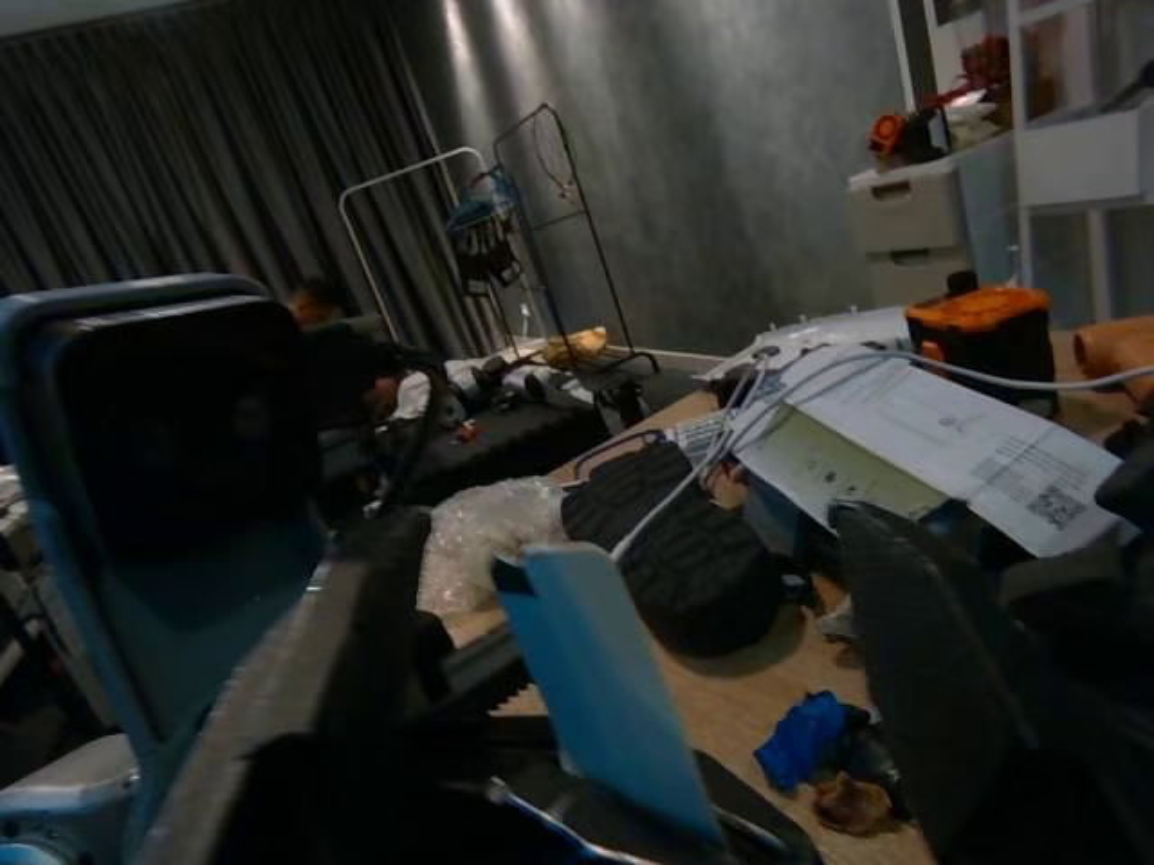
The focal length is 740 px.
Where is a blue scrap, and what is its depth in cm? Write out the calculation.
Pixel: (812, 728)
Endpoints: (768, 781), (836, 697)
Span in pixels = √((836 − 768)² + (781 − 697)²) = 108 px
True span ≈ 4.7 cm
Distance from the camera = focal length × true span / span in pixels = 740 × 4.7 / 108 = 32.2 cm
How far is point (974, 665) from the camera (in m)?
0.07
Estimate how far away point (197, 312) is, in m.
0.12
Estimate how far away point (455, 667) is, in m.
0.12
